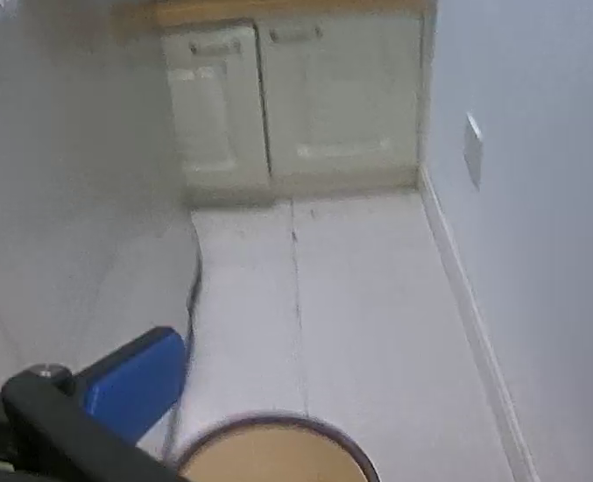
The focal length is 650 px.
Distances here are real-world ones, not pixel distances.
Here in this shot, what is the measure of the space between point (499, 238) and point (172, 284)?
56.7 centimetres

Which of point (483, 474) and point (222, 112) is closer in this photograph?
point (483, 474)

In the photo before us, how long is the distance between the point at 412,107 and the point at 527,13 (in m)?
0.672

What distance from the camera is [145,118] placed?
3.531 feet

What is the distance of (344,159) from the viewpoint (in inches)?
58.47

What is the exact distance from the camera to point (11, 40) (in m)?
0.578

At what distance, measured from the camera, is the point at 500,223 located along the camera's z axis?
95.2 centimetres

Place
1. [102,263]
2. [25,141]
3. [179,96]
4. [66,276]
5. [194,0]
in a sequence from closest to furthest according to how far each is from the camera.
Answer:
1. [25,141]
2. [66,276]
3. [102,263]
4. [194,0]
5. [179,96]

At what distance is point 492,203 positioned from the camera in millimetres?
985

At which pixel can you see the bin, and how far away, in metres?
[278,464], 0.802 metres

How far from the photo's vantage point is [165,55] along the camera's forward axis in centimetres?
128.9

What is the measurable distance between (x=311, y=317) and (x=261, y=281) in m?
0.148

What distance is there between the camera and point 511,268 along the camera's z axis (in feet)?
3.019

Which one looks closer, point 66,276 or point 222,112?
point 66,276

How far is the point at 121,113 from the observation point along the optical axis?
3.083 ft

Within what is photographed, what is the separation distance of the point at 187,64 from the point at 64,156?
64.6 cm

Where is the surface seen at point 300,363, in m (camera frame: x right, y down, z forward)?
(0.003, 0.219, 1.161)

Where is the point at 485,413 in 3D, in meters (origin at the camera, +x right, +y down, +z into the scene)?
(0.307, 0.294, 1.035)

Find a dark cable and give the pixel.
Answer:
(193, 292)
